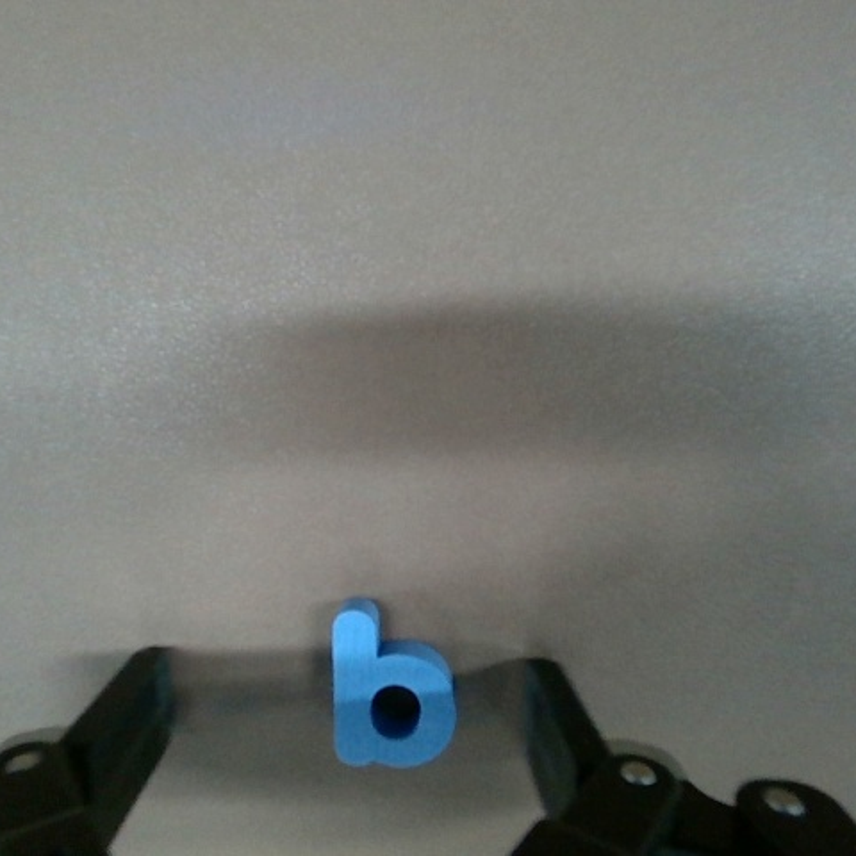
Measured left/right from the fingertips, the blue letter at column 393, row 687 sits 11 mm right.
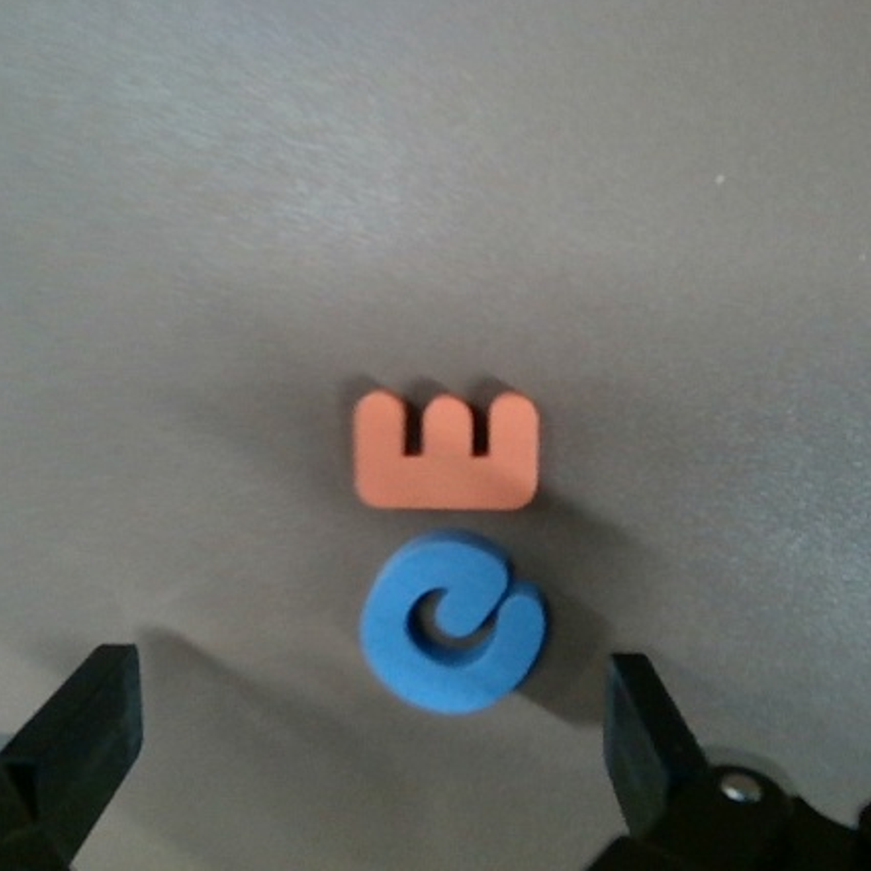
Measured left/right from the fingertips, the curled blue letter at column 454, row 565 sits 16 mm right.
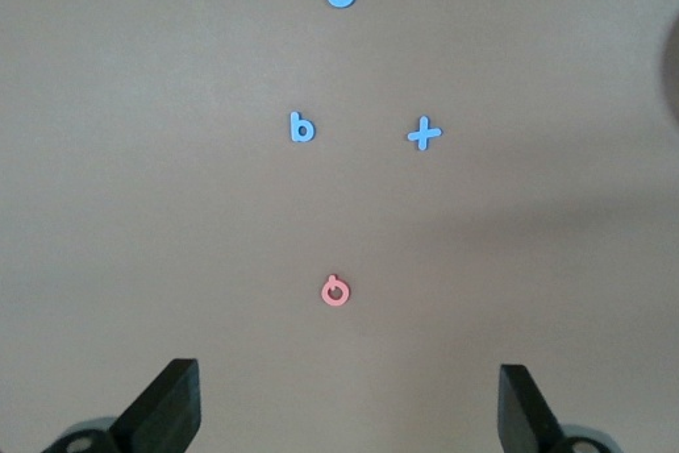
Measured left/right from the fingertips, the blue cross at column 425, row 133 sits 60 mm right.
